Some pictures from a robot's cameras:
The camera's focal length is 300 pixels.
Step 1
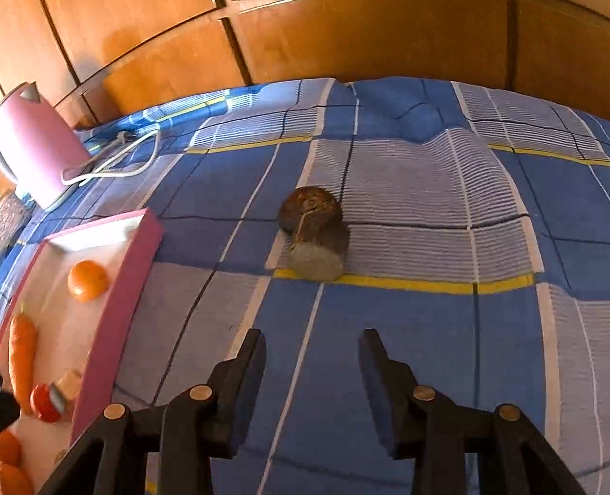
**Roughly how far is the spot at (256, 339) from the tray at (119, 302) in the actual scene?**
~12.9 cm.

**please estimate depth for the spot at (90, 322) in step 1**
~18.9 cm.

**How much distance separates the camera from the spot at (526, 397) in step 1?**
~9.8 cm.

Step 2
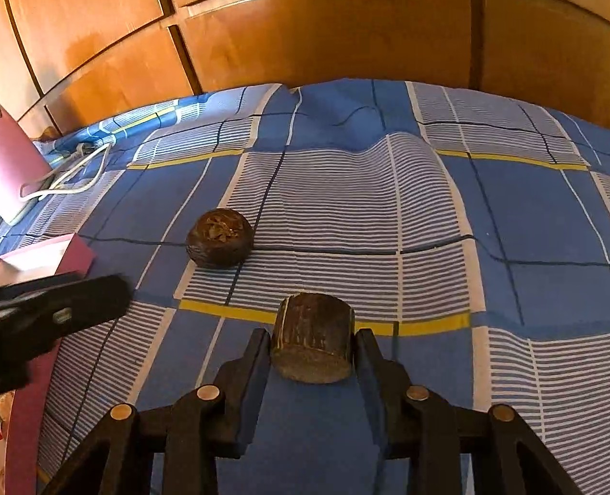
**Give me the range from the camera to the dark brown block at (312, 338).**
~10.2 cm.

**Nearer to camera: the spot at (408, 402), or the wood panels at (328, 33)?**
The spot at (408, 402).

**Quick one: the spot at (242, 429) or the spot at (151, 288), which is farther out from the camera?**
The spot at (151, 288).

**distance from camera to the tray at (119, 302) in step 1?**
~17.3 cm.

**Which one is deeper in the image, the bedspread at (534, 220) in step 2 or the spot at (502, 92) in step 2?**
The spot at (502, 92) in step 2.

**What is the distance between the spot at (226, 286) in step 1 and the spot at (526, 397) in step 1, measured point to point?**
~18.8 cm.

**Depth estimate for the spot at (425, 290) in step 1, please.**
~15.7 cm.

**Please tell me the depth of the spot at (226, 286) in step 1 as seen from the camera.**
~19.0 cm.

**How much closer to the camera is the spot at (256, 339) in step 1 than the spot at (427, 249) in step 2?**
4.5 cm.

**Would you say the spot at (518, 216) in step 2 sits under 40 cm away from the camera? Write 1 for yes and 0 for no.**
1

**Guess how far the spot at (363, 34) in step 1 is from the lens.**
~30.6 cm.

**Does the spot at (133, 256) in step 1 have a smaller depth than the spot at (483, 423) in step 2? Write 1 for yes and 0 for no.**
0

